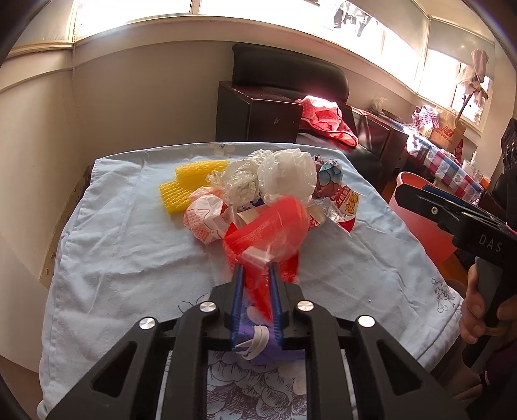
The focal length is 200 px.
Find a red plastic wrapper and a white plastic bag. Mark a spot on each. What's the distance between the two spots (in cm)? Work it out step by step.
Red plastic wrapper: at (268, 226), depth ≈ 12.9 cm
White plastic bag: at (287, 178), depth ≈ 17.5 cm
Offset in the image plane ≈ 4.6 cm
Depth offset = 17.5 − 12.9 = 4.6 cm
Distance = √(offset in the image plane² + depth offset²) = √(4.6² + 4.6²) = 6.5 cm
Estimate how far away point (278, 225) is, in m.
0.127
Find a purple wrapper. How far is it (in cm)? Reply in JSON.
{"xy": [258, 342], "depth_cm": 11.0}
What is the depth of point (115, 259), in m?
0.170
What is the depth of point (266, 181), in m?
0.180
